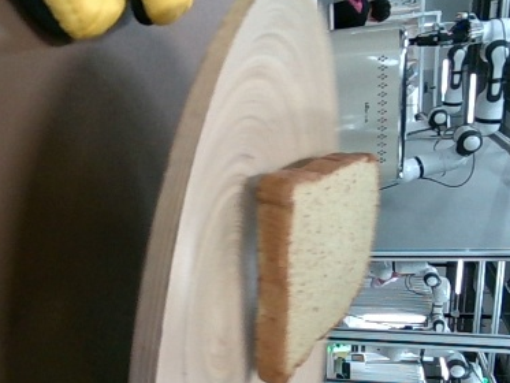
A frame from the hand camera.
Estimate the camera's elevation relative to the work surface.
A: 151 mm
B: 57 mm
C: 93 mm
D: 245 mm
C

